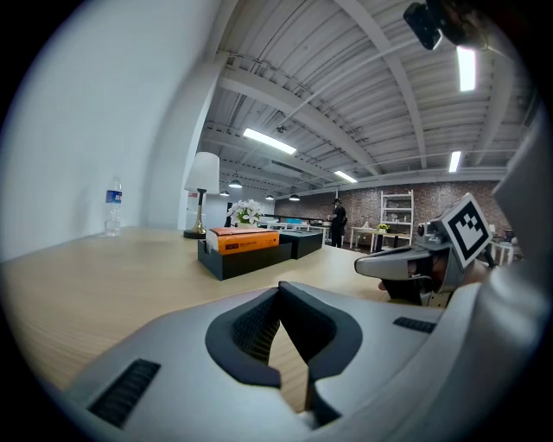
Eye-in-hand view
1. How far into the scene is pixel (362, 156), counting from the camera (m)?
Looks like 2.55 m.
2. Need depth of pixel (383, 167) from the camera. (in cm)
306 cm or so.
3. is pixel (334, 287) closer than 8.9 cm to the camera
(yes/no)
No.
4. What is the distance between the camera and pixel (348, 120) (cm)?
Looks like 184 cm.
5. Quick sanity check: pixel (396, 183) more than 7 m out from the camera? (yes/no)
No.
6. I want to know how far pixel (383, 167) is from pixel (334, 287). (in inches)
The distance is about 176 in.
